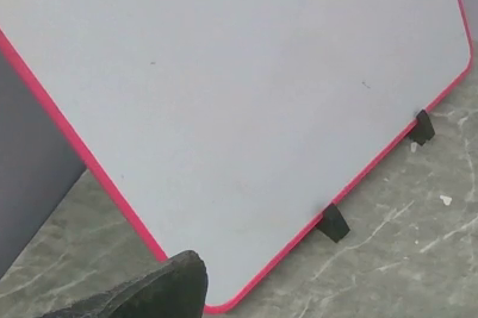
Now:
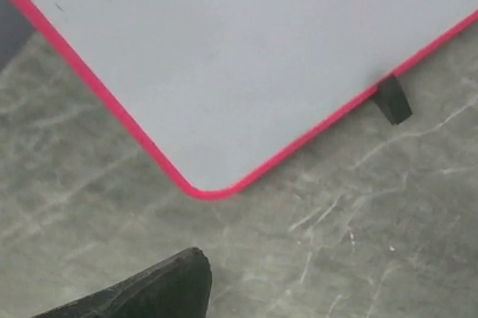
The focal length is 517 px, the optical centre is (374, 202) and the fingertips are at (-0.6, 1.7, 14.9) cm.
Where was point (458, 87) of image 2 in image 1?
[375, 210]
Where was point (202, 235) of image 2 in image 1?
out of view
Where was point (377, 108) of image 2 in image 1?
[322, 234]
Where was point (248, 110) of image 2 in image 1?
[238, 240]
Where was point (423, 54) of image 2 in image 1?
[348, 189]
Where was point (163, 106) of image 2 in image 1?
[182, 241]
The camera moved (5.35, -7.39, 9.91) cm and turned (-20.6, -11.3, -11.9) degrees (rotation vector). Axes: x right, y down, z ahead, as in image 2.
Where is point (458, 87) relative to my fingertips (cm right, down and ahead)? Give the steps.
Match in image 1: (375, 210)
Lens distortion: small
With the camera's turn undone = (375, 210) rotated by (20.6, 11.3, 11.9) degrees = (501, 27)
Shift in y = 27 − 87 = -60 px
Pixels from centre = 27 − 202 = -175 px
Depth = (focal length × move down − pixels from centre × move ahead) ÷ shift = (517 × (-7.39) − (-175) × 9.91) ÷ (-60) = (-3820.63 − (-1734.25)) ÷ (-60) = -2086.38 ÷ (-60) = 34.8 cm
Right of the camera = (x − centre x) × depth ÷ focal length = (458 − 374) × 34.8 ÷ 517 = 5.7 cm
Down from the camera = (y − centre y) × depth ÷ focal length = (87 − 202) × 34.8 ÷ 517 = -7.7 cm
Offset = (right, down, depth) − fingertips = (5.7, -7.7, 34.8) − (-0.6, 1.7, 14.9) = (6.3, -9.4, 19.9) cm
If I closed now, would that point be between the fingertips? no
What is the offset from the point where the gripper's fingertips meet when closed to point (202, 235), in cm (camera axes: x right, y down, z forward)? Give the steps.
Match in image 1: out of view, so can't triangulate
Depth by eye ≈ 31.9 cm
Right of the camera = (x − centre x) × depth ÷ focal length = (202 − 374) × 31.9 ÷ 517 = -10.6 cm
Down from the camera = (y − centre y) × depth ÷ focal length = (235 − 202) × 31.9 ÷ 517 = 2.0 cm
Offset = (right, down, depth) − fingertips = (-10.6, 2.0, 31.9) − (-0.6, 1.7, 14.9) = (-10.0, 0.3, 17.0) cm
If I closed now, would that point be between the fingertips? no
